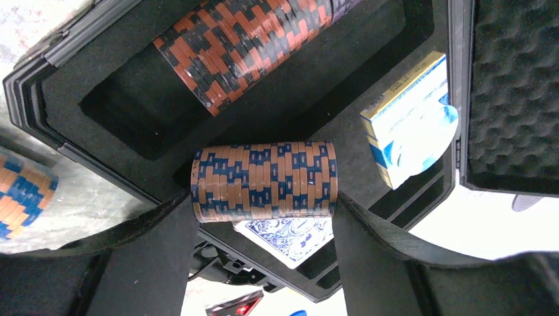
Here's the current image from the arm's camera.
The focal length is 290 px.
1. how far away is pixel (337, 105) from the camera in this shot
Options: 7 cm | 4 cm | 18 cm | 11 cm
18 cm
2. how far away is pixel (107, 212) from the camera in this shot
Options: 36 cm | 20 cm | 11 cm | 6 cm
20 cm
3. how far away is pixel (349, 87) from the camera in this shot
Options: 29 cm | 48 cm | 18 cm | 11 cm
18 cm
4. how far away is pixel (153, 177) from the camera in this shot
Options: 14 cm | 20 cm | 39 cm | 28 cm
14 cm
